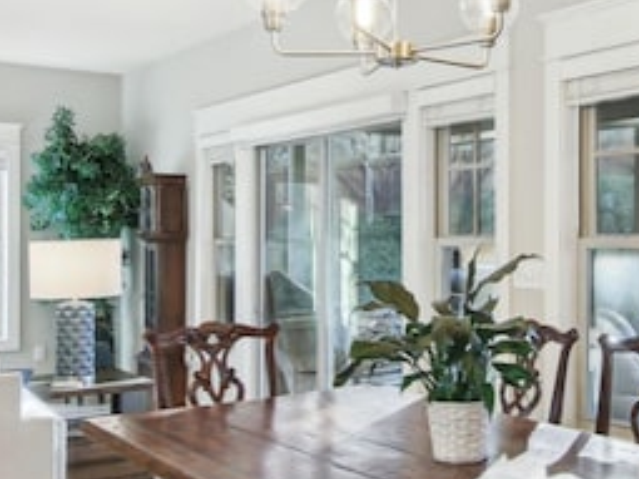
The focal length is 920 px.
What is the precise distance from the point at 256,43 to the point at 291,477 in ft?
14.1

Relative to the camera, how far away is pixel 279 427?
2710 millimetres

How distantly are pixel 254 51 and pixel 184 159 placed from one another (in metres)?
1.37

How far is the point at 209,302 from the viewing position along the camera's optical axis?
6873 millimetres

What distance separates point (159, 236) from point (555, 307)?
401 centimetres

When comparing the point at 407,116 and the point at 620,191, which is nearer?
the point at 620,191

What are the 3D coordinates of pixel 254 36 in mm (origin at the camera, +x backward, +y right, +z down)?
(-6121, -407, -1333)

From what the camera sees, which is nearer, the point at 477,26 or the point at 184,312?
the point at 477,26

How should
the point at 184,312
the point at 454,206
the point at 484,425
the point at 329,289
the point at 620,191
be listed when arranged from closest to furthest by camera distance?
1. the point at 484,425
2. the point at 620,191
3. the point at 454,206
4. the point at 329,289
5. the point at 184,312

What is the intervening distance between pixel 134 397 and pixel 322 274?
137 centimetres

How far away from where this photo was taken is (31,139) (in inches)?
311

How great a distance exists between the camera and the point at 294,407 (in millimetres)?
2995

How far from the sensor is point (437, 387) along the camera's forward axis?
2195 mm

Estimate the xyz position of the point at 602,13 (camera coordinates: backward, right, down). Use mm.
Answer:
(-3407, 1095, -875)

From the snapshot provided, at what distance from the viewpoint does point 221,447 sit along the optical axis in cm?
250

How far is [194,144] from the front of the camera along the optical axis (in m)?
6.97

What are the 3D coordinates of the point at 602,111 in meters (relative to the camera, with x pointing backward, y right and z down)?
(-3.56, 1.14, -0.52)

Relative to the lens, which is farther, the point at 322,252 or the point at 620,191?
the point at 322,252

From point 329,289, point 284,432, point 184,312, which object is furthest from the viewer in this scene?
point 184,312

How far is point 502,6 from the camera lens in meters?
2.30

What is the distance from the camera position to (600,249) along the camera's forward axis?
11.8 ft

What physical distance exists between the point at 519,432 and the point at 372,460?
48 centimetres

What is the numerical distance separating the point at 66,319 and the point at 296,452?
11.1ft
